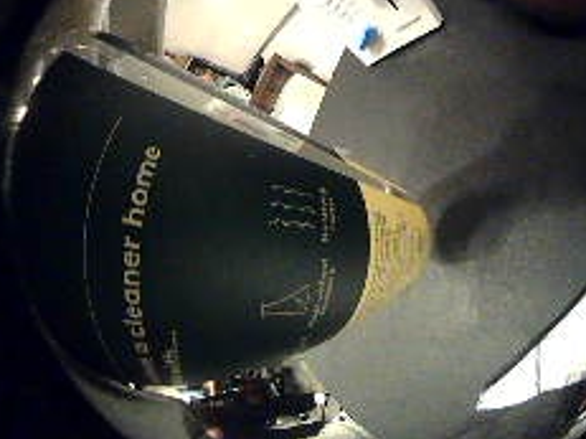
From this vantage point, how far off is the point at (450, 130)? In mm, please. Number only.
138
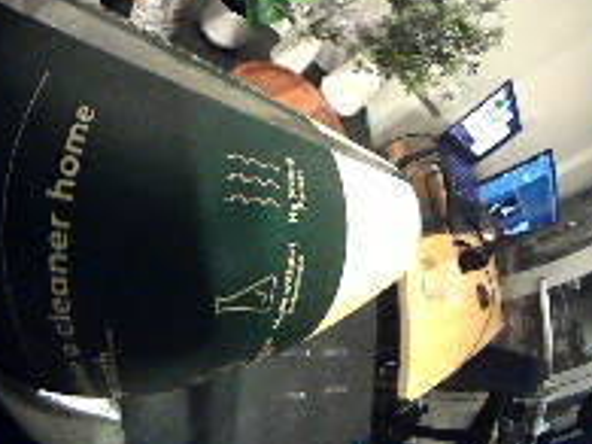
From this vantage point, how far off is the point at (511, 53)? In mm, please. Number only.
329
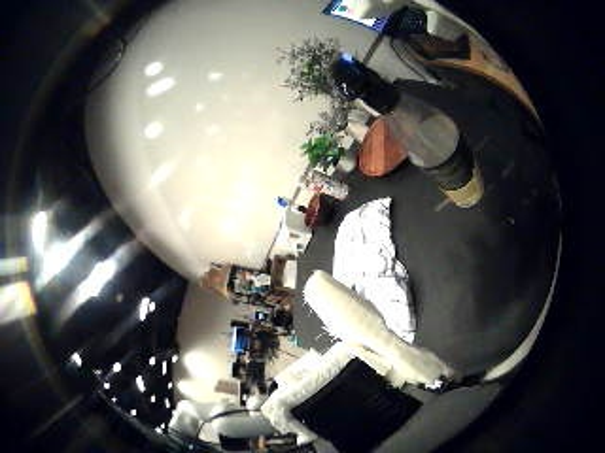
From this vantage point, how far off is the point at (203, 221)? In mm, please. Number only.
1371
